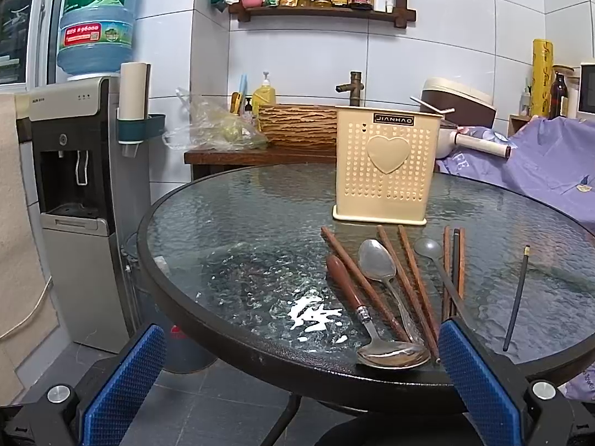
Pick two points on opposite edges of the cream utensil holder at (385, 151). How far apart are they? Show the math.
Real size ≈ 13.1 cm
Opposite edges: (336, 162), (433, 169)
Size in pixels = √((433 - 336)² + (169 - 162)²) = 97 px
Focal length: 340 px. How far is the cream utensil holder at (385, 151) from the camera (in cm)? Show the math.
Depth = focal length · real size / size in pixels = 340 · 13.1 / 97 = 45.9 cm
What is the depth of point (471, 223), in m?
0.476
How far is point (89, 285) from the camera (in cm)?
94.1
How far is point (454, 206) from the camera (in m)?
0.559
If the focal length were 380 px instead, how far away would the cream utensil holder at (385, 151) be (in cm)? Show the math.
Depth = focal length · real size / size in pixels = 380 · 13.1 / 97 = 51.3 cm
